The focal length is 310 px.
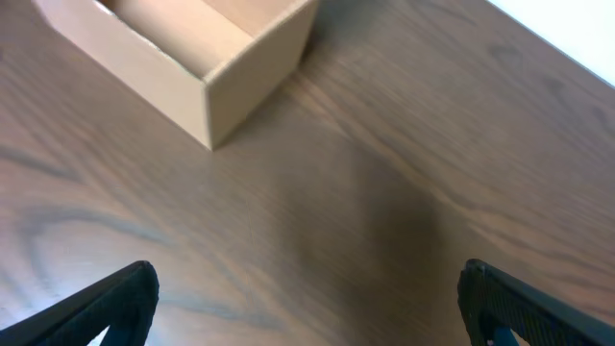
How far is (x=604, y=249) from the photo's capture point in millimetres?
343

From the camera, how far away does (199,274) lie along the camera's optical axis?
0.241 metres

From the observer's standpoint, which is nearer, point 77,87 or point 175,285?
point 175,285

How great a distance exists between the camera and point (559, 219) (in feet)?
1.127

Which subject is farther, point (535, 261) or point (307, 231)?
point (535, 261)

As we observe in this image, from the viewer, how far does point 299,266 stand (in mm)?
261

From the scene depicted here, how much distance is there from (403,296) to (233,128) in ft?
0.703

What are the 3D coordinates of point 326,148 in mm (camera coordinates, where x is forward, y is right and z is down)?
(307, 21, -23)

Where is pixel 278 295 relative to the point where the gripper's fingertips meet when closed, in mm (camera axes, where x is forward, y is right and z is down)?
(154, -21, 64)

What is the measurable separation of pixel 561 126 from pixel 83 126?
53.7 cm

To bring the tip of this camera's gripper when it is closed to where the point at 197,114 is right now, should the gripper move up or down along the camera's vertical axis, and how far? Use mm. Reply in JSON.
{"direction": "up", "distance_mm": 77}

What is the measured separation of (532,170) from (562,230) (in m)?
0.071

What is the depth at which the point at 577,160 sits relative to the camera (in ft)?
1.257

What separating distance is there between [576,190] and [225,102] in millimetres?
409

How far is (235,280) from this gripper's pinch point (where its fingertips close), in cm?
16.8

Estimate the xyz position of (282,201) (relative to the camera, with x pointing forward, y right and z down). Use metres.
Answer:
(0.278, -0.020, 0.026)

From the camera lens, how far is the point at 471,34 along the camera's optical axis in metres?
0.423

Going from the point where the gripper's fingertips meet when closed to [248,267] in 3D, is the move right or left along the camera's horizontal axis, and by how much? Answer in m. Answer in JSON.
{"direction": "left", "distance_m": 0.045}

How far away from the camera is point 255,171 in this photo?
282 mm

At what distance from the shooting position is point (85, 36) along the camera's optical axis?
0.250 meters

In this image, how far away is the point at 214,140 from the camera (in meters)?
0.269

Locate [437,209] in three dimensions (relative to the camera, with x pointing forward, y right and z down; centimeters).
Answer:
(31.2, 13.3, 3.8)

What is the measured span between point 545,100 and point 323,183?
340mm

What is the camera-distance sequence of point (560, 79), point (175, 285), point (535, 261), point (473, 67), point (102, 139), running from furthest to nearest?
point (560, 79) → point (473, 67) → point (535, 261) → point (102, 139) → point (175, 285)

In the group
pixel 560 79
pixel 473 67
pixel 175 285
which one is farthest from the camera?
pixel 560 79

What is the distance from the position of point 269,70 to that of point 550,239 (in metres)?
0.340

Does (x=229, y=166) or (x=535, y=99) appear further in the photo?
(x=535, y=99)
